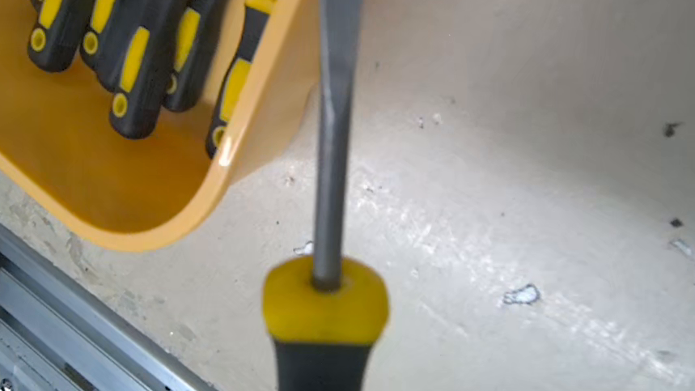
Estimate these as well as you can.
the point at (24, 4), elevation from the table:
20 millimetres
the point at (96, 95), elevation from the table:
20 millimetres
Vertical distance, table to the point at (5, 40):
32 millimetres
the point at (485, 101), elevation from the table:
0 millimetres
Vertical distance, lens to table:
184 millimetres
